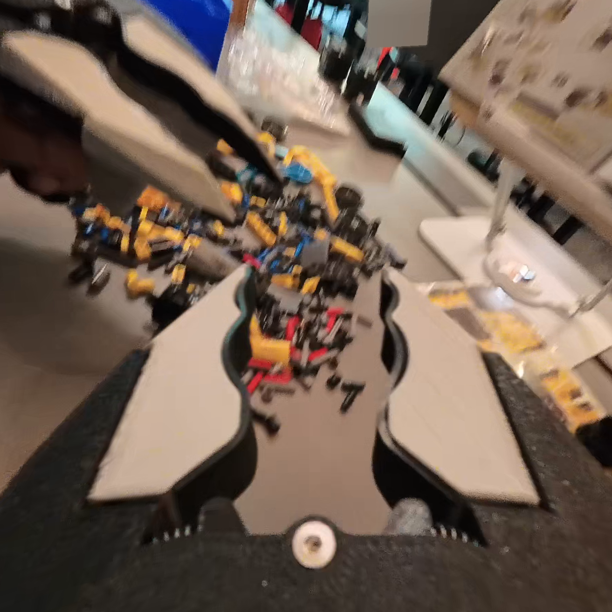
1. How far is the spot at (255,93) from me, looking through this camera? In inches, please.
~20.3 in
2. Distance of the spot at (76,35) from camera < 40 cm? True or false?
true
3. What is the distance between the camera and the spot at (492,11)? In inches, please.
~14.0 in
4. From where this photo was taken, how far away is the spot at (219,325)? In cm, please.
~10.2 cm
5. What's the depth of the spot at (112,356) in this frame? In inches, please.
~8.7 in
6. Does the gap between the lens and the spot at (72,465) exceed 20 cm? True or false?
false
